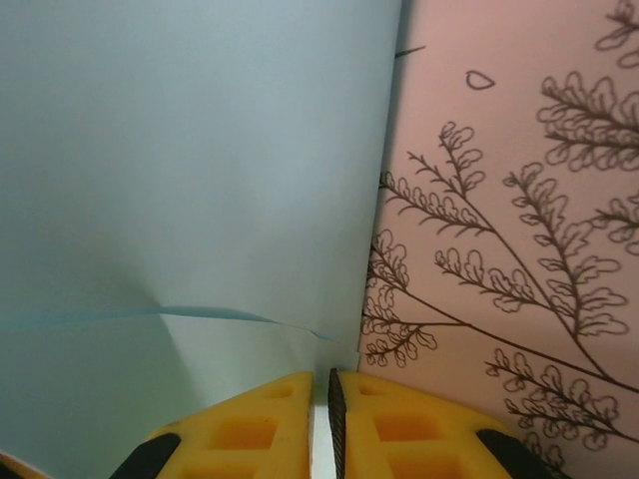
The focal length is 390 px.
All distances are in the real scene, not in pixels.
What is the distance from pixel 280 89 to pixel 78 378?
3.89 inches

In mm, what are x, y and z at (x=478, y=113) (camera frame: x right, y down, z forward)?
(23, -19, 58)

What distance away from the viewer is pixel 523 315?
0.061 metres

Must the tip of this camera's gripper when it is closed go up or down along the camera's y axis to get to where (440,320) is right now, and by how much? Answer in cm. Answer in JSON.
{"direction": "up", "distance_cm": 2.1}

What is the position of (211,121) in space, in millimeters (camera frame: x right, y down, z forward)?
(-22, -23, 76)

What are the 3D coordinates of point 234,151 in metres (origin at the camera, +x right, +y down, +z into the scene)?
(-0.017, -0.017, 0.077)

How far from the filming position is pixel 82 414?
4.36 inches

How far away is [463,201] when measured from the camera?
0.063 m

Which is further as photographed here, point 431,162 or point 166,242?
point 166,242

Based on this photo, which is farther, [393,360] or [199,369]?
[199,369]

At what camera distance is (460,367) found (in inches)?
2.79

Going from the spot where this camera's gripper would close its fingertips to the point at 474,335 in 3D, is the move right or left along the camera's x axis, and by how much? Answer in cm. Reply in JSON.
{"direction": "right", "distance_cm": 2.5}

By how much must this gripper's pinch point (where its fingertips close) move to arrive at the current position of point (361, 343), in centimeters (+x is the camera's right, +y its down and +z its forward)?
(0.7, -1.3, -0.8)

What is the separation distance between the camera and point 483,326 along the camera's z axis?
66 mm

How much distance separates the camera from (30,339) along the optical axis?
0.108 meters

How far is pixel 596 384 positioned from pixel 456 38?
55 mm

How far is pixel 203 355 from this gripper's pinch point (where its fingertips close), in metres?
0.033

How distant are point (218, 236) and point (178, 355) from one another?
3.9cm

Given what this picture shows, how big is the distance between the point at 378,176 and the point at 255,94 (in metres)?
0.027

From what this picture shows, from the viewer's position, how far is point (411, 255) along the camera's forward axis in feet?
0.235

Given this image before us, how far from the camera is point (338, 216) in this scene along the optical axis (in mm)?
73

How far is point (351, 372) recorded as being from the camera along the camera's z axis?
87mm

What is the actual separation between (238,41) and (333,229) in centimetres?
3.8
